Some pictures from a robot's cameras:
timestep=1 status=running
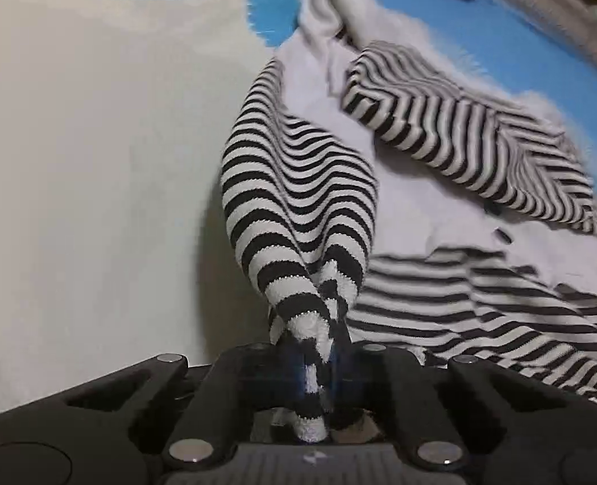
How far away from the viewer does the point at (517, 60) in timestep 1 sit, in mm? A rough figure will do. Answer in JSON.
{"result_mm": 687}
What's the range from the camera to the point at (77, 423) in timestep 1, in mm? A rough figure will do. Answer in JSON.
{"result_mm": 63}
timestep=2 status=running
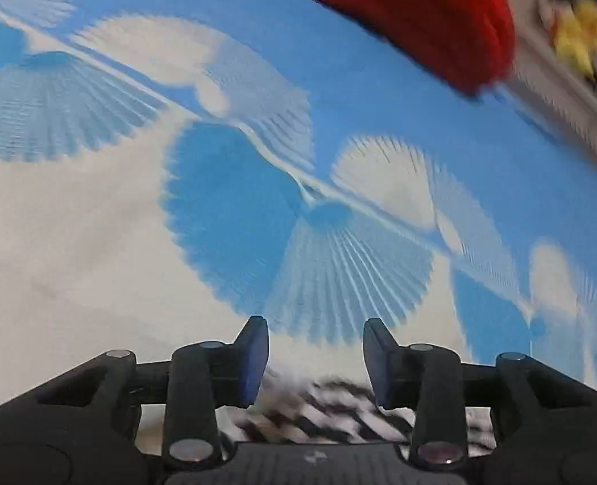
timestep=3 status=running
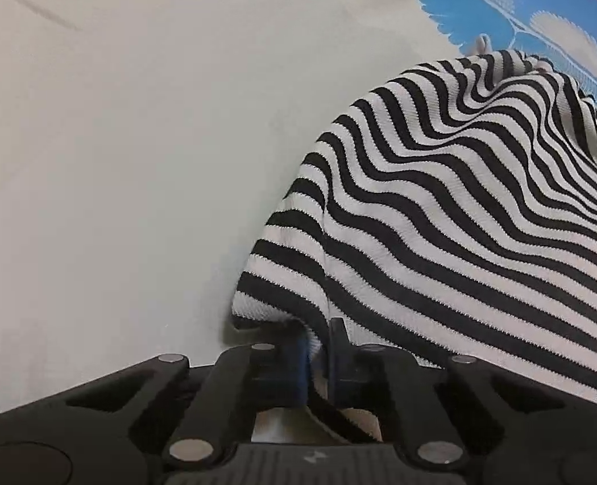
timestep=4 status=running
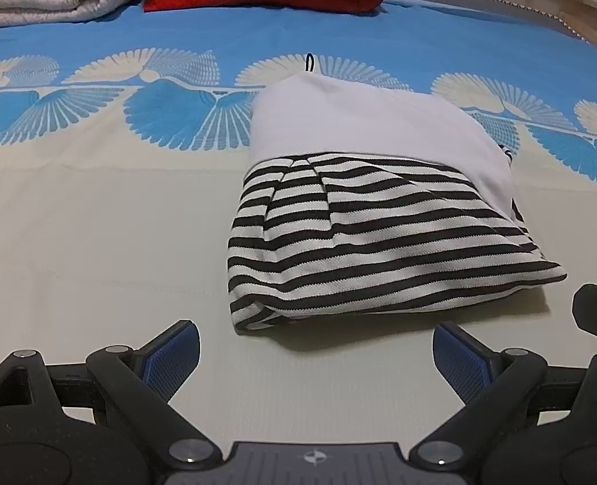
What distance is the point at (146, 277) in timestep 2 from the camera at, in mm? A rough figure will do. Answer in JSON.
{"result_mm": 229}
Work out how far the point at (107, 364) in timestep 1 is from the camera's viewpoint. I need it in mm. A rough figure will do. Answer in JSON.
{"result_mm": 190}
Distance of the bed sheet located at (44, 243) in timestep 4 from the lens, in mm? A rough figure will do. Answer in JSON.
{"result_mm": 336}
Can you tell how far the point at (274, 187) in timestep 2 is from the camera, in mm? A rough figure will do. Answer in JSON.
{"result_mm": 317}
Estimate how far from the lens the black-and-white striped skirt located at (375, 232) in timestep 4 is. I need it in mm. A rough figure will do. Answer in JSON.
{"result_mm": 283}
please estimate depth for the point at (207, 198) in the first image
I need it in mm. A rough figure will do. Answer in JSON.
{"result_mm": 259}
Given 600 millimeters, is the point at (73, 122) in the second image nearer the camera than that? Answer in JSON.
{"result": true}
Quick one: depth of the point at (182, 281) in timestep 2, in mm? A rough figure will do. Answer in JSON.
{"result_mm": 239}
